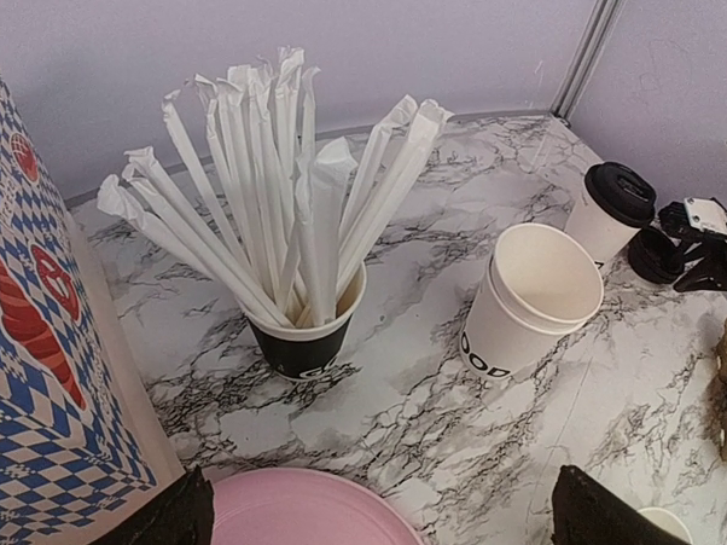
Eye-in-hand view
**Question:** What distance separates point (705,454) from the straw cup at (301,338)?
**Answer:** around 0.442 m

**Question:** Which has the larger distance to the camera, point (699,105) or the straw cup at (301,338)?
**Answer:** point (699,105)

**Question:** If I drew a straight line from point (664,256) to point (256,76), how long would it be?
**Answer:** around 0.544 m

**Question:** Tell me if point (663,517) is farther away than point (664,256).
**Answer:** no

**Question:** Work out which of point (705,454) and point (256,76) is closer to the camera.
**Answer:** point (256,76)

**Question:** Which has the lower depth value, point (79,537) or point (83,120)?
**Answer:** point (79,537)

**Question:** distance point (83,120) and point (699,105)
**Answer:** around 0.887 m

